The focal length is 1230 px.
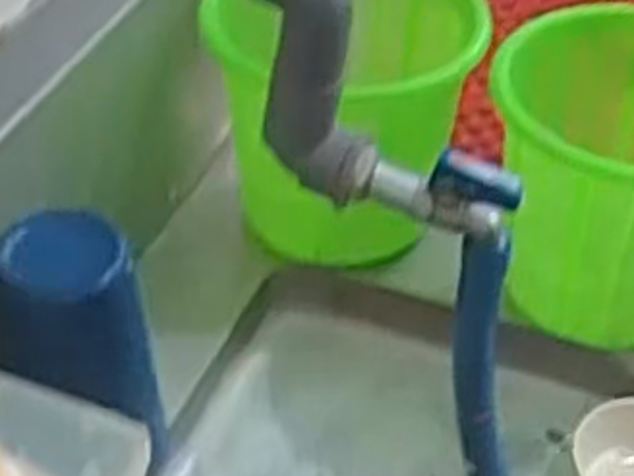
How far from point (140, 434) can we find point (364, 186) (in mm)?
137

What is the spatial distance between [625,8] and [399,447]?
0.289 m

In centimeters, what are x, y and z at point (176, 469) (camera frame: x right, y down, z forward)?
(-7.8, 12.8, 68.3)

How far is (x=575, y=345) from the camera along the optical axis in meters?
0.731

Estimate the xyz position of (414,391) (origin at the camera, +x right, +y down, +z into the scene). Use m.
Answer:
(0.060, 0.095, 0.754)

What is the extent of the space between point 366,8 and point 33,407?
0.400 metres

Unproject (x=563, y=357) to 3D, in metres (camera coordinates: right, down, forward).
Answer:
(0.151, 0.073, 0.743)

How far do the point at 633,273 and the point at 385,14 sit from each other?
250mm

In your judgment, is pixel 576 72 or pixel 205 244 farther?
pixel 205 244

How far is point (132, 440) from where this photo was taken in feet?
1.515

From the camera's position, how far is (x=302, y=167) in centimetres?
51.1

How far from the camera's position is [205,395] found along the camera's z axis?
0.727 m

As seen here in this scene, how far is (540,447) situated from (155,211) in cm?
31.7

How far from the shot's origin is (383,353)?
76.8 cm

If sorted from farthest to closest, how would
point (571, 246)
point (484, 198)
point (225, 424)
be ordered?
point (225, 424), point (571, 246), point (484, 198)

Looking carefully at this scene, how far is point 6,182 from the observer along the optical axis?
0.772 meters

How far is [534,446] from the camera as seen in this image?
705 millimetres

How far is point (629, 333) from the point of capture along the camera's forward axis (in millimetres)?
704

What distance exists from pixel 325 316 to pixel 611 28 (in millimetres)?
247

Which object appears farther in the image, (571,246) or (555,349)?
(555,349)

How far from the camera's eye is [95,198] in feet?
2.680

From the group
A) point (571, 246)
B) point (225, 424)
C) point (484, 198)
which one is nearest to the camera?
point (484, 198)

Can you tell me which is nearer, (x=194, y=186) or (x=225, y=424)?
(x=225, y=424)
